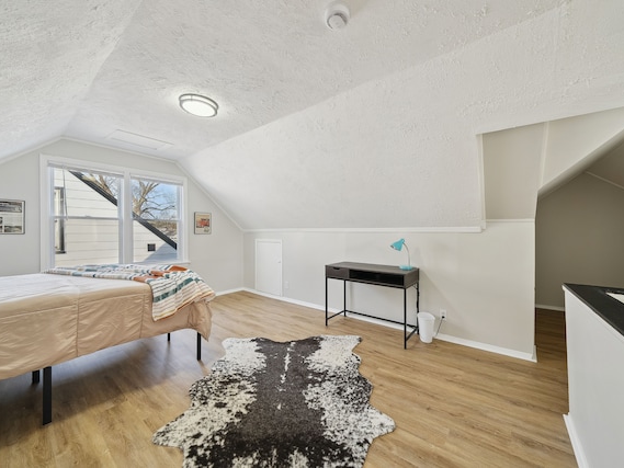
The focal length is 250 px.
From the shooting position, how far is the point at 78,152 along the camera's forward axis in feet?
11.8

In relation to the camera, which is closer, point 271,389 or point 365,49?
point 365,49

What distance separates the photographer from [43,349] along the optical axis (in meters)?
1.70

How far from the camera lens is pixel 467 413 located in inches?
67.1

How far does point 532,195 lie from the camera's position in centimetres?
226

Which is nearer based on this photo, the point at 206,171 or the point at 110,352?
the point at 110,352

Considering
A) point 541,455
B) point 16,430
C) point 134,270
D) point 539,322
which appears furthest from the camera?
point 539,322

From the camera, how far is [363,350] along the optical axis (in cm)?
267

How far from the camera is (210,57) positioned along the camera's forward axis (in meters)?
1.75

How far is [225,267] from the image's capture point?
5.21m

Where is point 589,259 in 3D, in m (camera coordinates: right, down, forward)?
(4.22, 0.38, 3.57)

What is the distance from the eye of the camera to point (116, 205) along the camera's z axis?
4.03 metres

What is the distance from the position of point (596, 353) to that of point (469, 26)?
182cm

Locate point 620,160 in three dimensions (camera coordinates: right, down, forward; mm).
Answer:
(3551, -844, 2687)

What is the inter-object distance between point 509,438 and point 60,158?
214 inches

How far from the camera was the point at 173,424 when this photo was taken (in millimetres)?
1683

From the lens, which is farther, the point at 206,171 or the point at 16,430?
the point at 206,171

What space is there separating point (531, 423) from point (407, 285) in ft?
4.62

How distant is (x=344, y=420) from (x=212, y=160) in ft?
12.2

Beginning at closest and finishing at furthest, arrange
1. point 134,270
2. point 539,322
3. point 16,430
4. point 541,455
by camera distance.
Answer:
point 541,455 < point 16,430 < point 134,270 < point 539,322

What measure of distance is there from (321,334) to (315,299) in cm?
114

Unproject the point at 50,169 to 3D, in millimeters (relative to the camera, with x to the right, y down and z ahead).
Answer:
(-3411, -848, 3435)

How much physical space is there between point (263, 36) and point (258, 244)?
4.03 m
